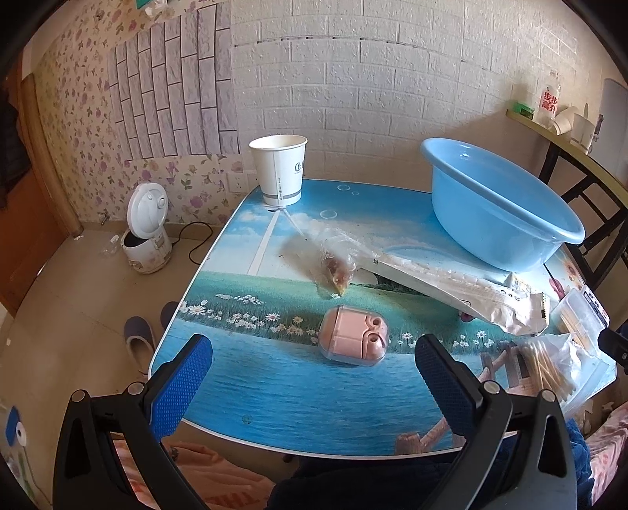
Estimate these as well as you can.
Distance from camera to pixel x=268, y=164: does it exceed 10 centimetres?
yep
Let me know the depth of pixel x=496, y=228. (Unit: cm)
18.5 centimetres
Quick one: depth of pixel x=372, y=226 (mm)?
278 millimetres
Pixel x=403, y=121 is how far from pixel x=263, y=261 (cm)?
64.0 centimetres
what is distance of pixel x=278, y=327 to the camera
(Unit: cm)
18.1 centimetres
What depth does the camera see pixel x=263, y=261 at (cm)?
23.5 centimetres
